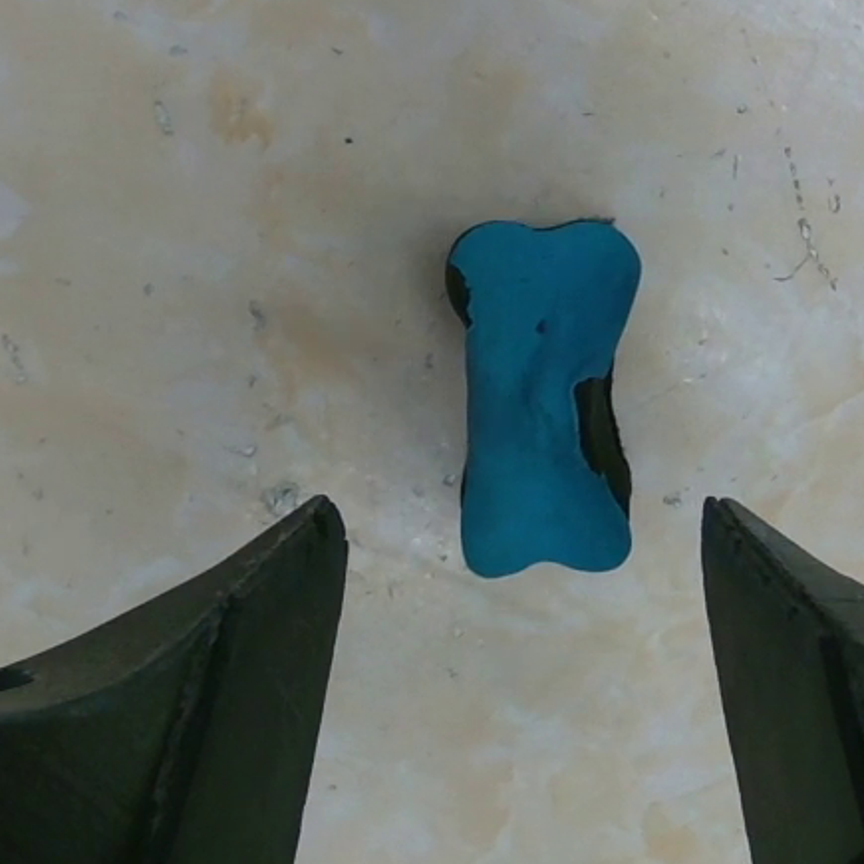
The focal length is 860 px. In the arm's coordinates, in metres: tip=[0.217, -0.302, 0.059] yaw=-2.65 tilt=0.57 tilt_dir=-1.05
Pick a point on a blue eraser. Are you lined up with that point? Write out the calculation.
Blue eraser: pixel (541, 283)
Spot straight below the gripper: (525, 473)
Error right in the image ≈ 0.003 m
Error up in the image ≈ 0.038 m
Image right, in the arm's axes = (cos(yaw), sin(yaw)) = (cos(-2.65), sin(-2.65)) = (-0.882, -0.472)
Image up, in the arm's axes = (-sin(yaw), cos(yaw)) = (0.472, -0.882)
Move = error right * image right + error up * image up = 0.003 * (-0.882, -0.472) + 0.038 * (0.472, -0.882) = (0.015, -0.035) m
New position = tip + move = (0.217, -0.302) + (0.015, -0.035) = (0.232, -0.337) m
Length of the move = sqrt(0.015^2 + (-0.035)^2) = 0.038 m
Lined up (within 0.02 m)? 0.038 >= 0.02, so no
